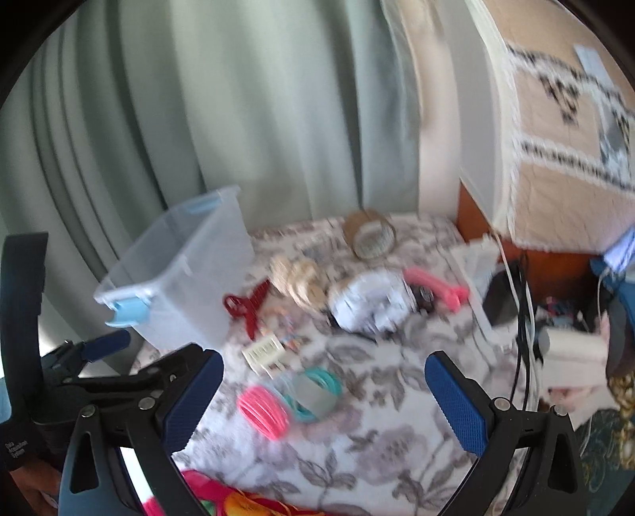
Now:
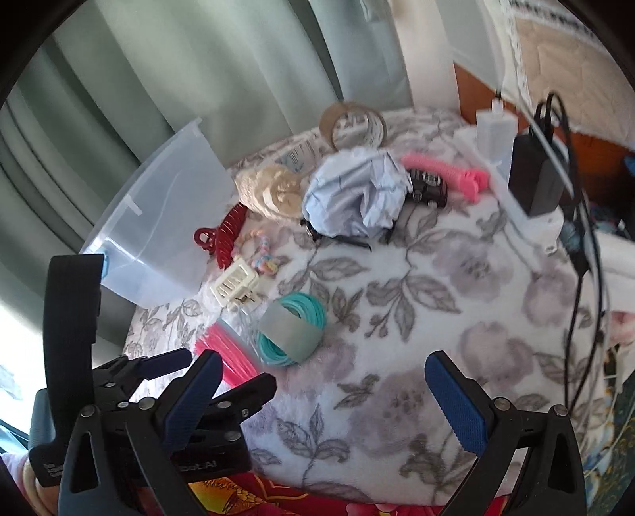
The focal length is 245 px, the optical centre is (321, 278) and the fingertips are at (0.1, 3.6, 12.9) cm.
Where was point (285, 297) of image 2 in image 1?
[310, 371]
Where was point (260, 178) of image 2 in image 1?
[297, 271]
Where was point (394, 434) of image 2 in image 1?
[388, 469]
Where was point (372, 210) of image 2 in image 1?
[385, 319]
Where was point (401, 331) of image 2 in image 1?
[394, 403]
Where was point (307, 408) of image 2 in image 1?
[324, 451]
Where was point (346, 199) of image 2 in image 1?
[368, 309]
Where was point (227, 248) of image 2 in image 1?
[253, 318]
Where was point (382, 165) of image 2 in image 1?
[398, 289]
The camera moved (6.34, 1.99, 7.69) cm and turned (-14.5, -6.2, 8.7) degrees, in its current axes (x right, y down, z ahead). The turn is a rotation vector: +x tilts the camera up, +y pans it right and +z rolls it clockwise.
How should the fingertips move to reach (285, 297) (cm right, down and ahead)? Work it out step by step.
In image 1: (310, 371)
Lens distortion: small
Corrected for the turn = (310, 371) rotated by (14.5, 6.2, -8.7) degrees = (345, 304)
Disparity in x = 345 - 285 = 60 px
Pixels from centre = 345 - 321 = 24 px
Depth = (focal length * move right - pixels from centre * move ahead) / disparity = (245 * 6.34 - 24 * 7.69) / 60 = (1553.3 - 184.56) / 60 = 1368.74 / 60 = 22.8 cm
Right of the camera = (x - centre x) * depth / focal length = (285 - 321) * 22.8 / 245 = -3.4 cm
Down from the camera = (y - centre y) * depth / focal length = (297 - 278) * 22.8 / 245 = 1.8 cm
From the fingertips = (right, down, depth) - fingertips = (-3.4, 1.8, 22.8) - (0.1, 3.6, 12.9) = (-3.5, -1.8, 9.9) cm
Between the fingers? no
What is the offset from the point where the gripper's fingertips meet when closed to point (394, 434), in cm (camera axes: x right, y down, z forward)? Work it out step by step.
In image 1: (388, 469)
Lens distortion: too large to triangulate
Estimated depth ~ 14.0 cm
Right of the camera ~ 5.1 cm
Down from the camera ~ 10.8 cm
From the fingertips = (right, down, depth) - fingertips = (5.1, 10.8, 14.0) - (0.1, 3.6, 12.9) = (5.0, 7.2, 1.1) cm
Between the fingers? no
